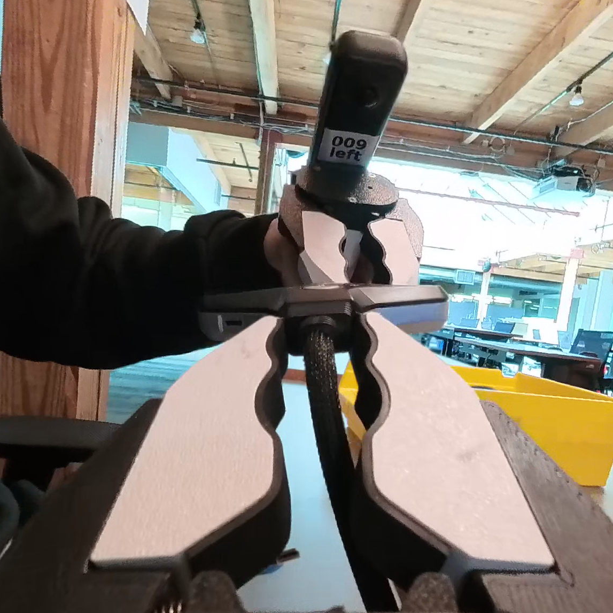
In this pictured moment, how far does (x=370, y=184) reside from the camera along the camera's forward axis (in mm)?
313

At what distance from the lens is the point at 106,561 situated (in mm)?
60

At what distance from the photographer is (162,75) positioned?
5.156 m

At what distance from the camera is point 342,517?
0.102m

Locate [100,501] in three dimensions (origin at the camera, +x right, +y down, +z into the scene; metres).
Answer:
(-0.034, 0.033, 0.070)

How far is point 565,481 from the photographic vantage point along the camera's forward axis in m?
0.071

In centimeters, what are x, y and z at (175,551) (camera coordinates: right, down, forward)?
(-1.9, 3.7, 6.1)

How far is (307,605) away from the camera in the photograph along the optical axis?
223 mm

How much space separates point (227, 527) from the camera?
64 millimetres

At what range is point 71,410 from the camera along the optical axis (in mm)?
878

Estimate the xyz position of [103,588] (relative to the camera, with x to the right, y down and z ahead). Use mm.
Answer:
(-28, 40, 57)

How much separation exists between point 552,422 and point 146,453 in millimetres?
478

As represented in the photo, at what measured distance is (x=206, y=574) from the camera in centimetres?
5.7
